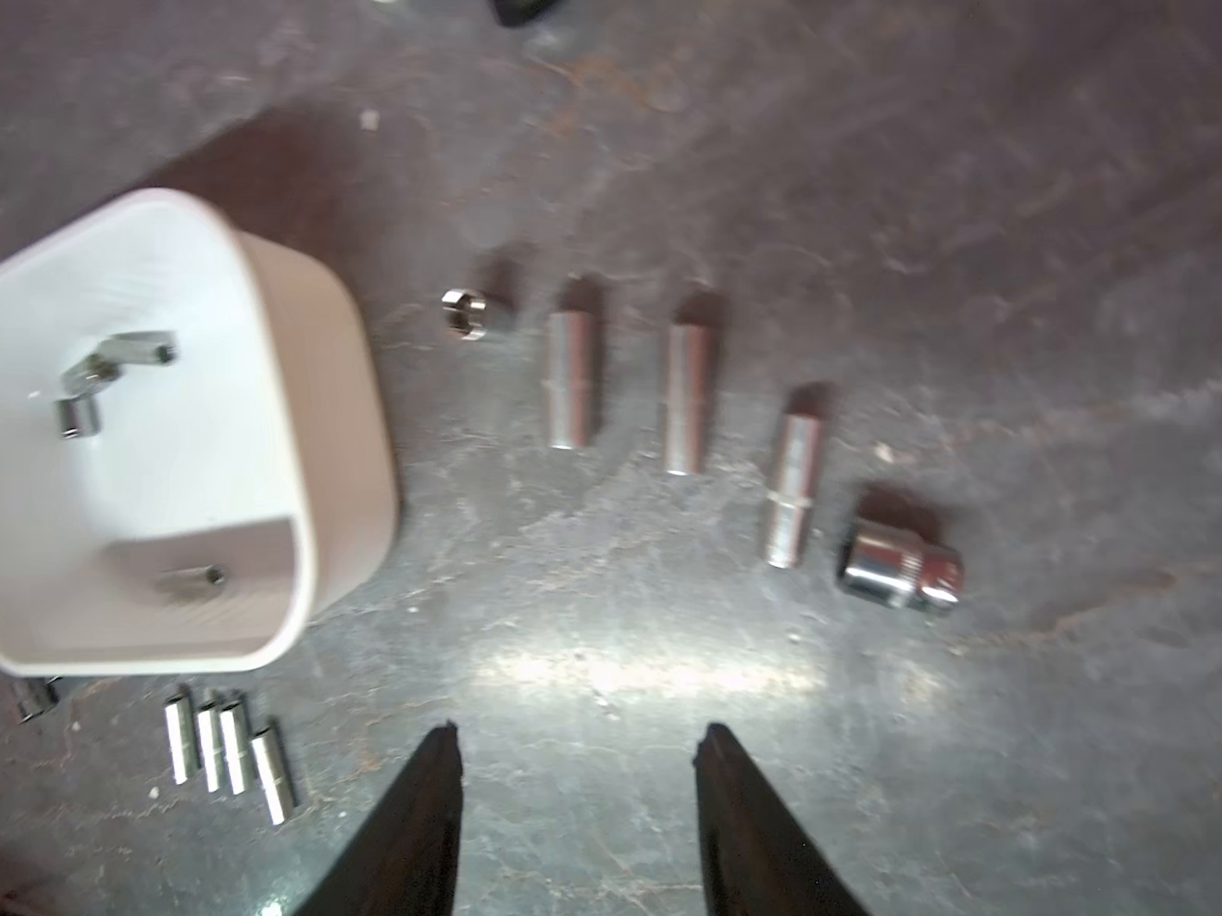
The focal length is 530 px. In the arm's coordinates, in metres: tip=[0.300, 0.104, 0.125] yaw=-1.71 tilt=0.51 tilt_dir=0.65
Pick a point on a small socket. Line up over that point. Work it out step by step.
Small socket: pixel (80, 418)
Spot straight below the gripper: (685, 570)
Error right in the picture ≈ -0.336 m
Error up in the picture ≈ 0.049 m
Picture right, in the arm's axes = (cos(yaw), sin(yaw)) = (cos(-1.71), sin(-1.71)) = (-0.139, -0.990)
Picture up, in the arm's axes = (-sin(yaw), cos(yaw)) = (0.990, -0.139)
Move = error right · picture right + error up · picture up = -0.336 · (-0.139, -0.990) + 0.049 · (0.990, -0.139) = (0.095, 0.326) m
Target = tip + move = (0.300, 0.104) + (0.095, 0.326) = (0.395, 0.430) m
Length of the move = √(0.095² + 0.326²) = 0.340 m
Lined up before the move (within 0.02 m)? 0.340 ≥ 0.02, so no
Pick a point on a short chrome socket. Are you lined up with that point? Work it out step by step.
Short chrome socket: pixel (192, 583)
Spot straight below the gripper: (685, 570)
Error right in the picture ≈ -0.261 m
Error up in the picture ≈ -0.033 m
Picture right, in the arm's axes = (cos(yaw), sin(yaw)) = (cos(-1.71), sin(-1.71)) = (-0.139, -0.990)
Picture up, in the arm's axes = (-sin(yaw), cos(yaw)) = (0.990, -0.139)
Move = error right · picture right + error up · picture up = -0.261 · (-0.139, -0.990) + (-0.033) · (0.990, -0.139) = (0.004, 0.263) m
Target = tip + move = (0.300, 0.104) + (0.004, 0.263) = (0.304, 0.367) m
Length of the move = √(0.004² + 0.263²) = 0.263 m
Lined up (within 0.02 m)? 0.263 ≥ 0.02, so no
